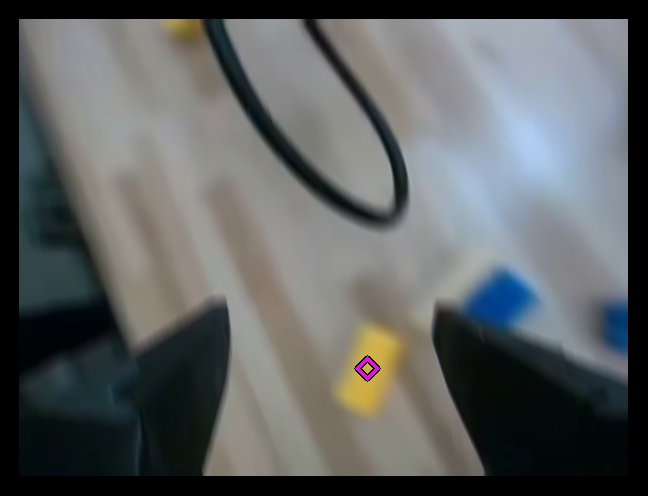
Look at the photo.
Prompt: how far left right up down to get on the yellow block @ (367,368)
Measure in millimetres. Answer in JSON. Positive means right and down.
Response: {"right_mm": 43, "down_mm": 138}

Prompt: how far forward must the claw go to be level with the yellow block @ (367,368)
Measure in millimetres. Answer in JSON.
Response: {"value_mm": 165}

